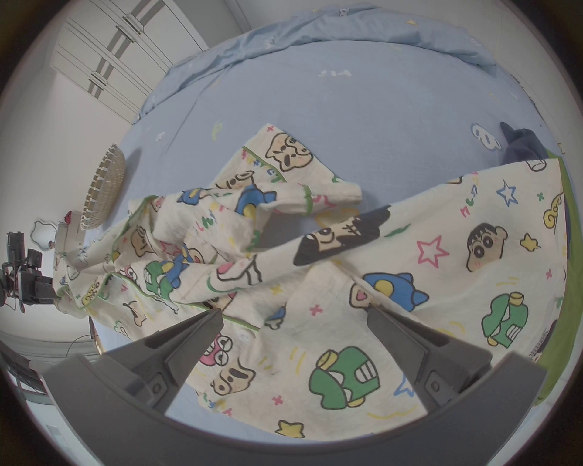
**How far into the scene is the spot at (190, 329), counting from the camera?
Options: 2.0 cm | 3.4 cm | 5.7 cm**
5.7 cm

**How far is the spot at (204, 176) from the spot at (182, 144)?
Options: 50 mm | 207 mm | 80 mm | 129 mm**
129 mm

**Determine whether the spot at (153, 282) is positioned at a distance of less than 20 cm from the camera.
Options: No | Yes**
Yes

